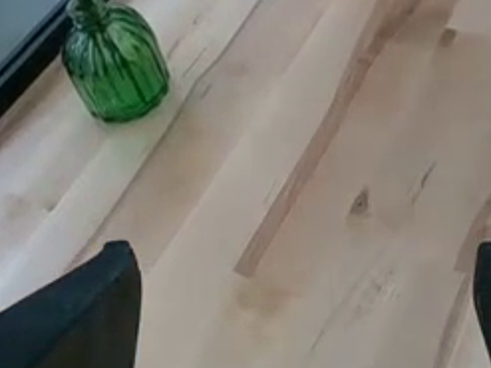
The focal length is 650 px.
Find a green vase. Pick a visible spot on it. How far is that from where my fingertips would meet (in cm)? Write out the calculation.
Where the fingertips would meet: pixel (312, 269), depth ≈ 11.0 cm
Green vase: pixel (112, 54), depth ≈ 42.0 cm
Ahead = object depth − fingertip depth = 42.0 − 11.0 = 31.0 cm
Right of the fingertips ≈ -10.1 cm
Down from the fingertips ≈ -8.6 cm
Distance = √(ahead² + right² + down²) = √(31.0² + (-10.1)² + (-8.6)²) = 33.7 cm
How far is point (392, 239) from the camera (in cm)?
35.2
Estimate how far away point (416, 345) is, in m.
0.313
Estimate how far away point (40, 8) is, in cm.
205.8
